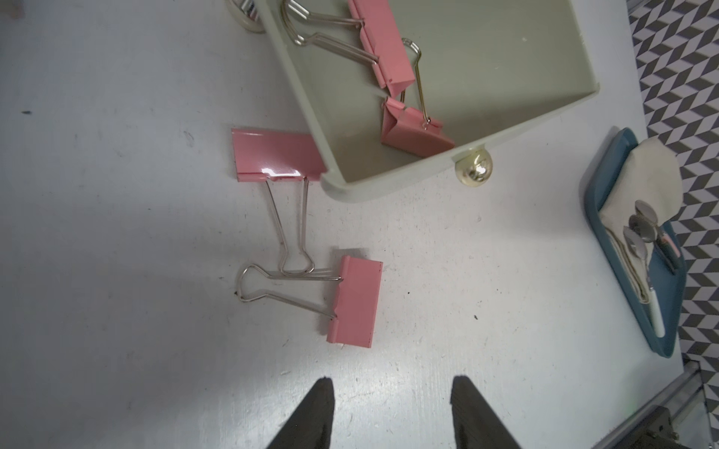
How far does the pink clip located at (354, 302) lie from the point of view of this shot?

162 millimetres

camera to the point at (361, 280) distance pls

164 millimetres

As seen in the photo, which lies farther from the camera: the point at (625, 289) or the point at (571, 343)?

the point at (625, 289)

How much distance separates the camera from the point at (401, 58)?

170 millimetres

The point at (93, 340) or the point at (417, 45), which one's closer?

the point at (93, 340)

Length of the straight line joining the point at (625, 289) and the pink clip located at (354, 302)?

408 millimetres

